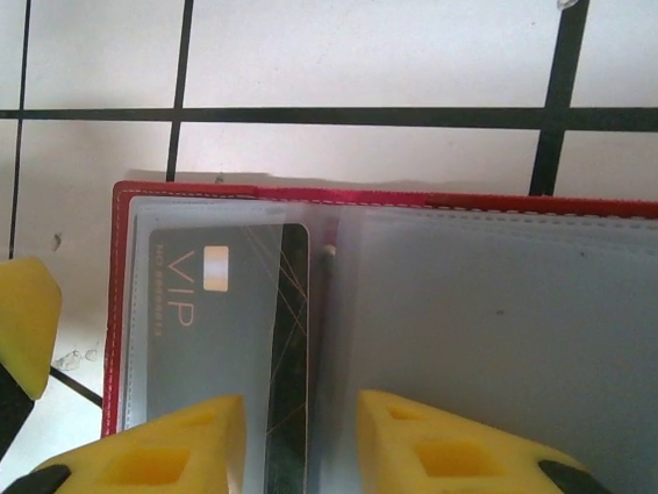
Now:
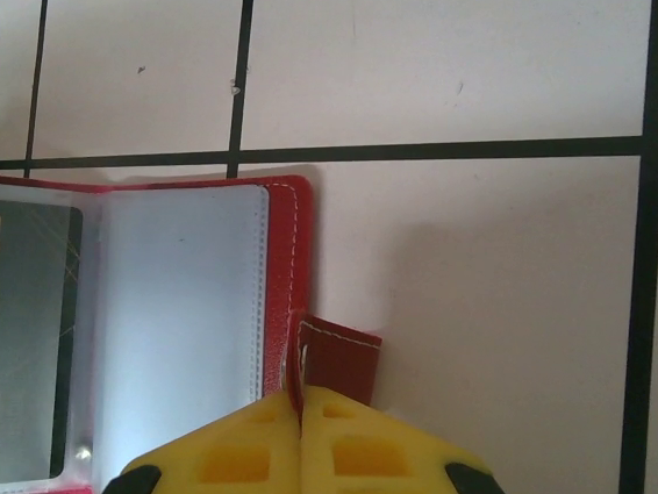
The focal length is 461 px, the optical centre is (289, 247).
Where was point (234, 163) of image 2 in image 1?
[555, 130]
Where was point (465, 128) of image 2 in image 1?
out of view
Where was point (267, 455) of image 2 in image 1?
on the gripper
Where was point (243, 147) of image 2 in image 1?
[577, 102]
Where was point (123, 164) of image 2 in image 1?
[332, 121]
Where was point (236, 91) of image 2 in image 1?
[569, 1]
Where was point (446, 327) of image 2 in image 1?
out of view
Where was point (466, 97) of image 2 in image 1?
out of view
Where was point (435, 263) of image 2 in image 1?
out of view
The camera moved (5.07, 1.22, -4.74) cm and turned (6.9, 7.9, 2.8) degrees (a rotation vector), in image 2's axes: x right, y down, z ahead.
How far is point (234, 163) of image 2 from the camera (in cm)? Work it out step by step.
Same point in image 1: (555, 130)
Lens distortion: small
Corrected for the turn = (555, 130) rotated by (-6.9, -7.9, -2.8) degrees = (467, 183)
Disparity in x = 467 - 234 = 233 px
Pixels from centre = 467 - 289 = 178 px
Depth = (focal length × move right - pixels from centre × move ahead) / disparity = (461 × 5.07 - 178 × (-4.74)) / 233 = (2337.27 - (-843.72)) / 233 = 3180.99 / 233 = 13.7 cm
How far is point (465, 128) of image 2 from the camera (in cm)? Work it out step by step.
Same point in image 1: out of view, so can't triangulate
Estimated depth ≈ 10.6 cm
